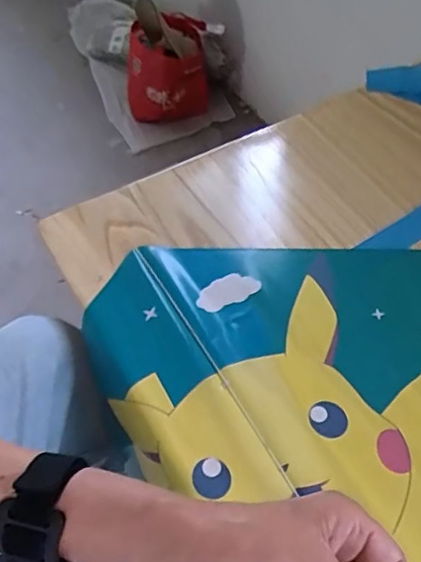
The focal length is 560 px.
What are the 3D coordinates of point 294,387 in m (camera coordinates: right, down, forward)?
(0.081, 0.103, 0.528)

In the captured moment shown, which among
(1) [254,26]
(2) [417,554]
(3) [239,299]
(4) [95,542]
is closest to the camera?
(4) [95,542]

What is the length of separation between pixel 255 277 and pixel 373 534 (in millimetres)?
355

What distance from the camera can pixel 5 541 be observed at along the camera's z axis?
0.968 ft

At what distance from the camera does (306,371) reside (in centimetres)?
53.9

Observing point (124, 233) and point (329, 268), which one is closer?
point (329, 268)

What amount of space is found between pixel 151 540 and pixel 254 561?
0.174 ft

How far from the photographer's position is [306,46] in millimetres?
1582

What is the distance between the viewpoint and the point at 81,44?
1.856 meters

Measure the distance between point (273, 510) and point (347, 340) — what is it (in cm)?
28.9

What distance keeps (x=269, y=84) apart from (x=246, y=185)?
34.59 inches

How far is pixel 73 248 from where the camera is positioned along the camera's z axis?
2.235 ft

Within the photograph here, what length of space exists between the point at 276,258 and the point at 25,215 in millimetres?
988

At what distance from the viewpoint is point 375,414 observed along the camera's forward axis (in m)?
0.506

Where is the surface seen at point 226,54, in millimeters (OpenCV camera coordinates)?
(48, -608, 1567)

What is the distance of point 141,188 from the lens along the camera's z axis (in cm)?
73.7

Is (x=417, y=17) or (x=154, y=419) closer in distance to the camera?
(x=154, y=419)

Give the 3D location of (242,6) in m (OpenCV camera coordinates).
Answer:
(0.086, -0.688, 1.467)

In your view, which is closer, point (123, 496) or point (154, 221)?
point (123, 496)

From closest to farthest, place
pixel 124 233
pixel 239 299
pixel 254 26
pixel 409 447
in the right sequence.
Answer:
pixel 409 447 → pixel 239 299 → pixel 124 233 → pixel 254 26

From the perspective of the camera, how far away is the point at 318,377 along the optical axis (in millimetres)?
533

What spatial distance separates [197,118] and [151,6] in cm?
33.0

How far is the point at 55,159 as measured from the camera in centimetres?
177.7
